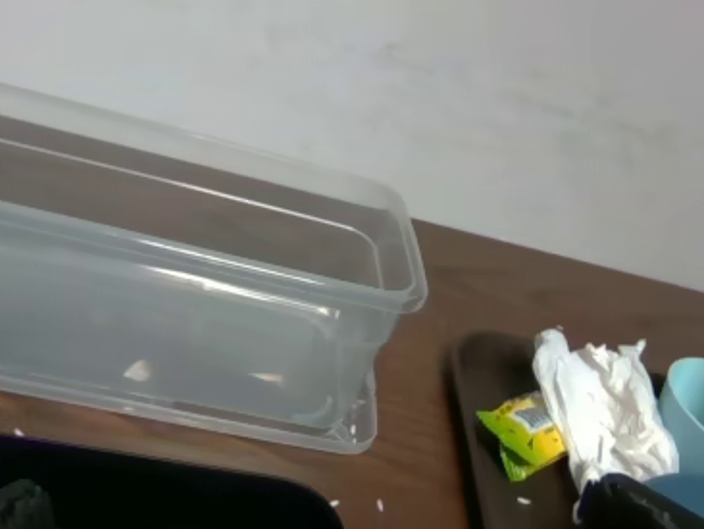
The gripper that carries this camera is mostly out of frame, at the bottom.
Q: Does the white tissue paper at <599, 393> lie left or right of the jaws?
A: right
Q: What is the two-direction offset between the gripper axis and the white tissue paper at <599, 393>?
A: 16.7 centimetres to the right / 14.3 centimetres down
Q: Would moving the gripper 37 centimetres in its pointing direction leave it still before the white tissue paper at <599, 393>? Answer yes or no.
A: no
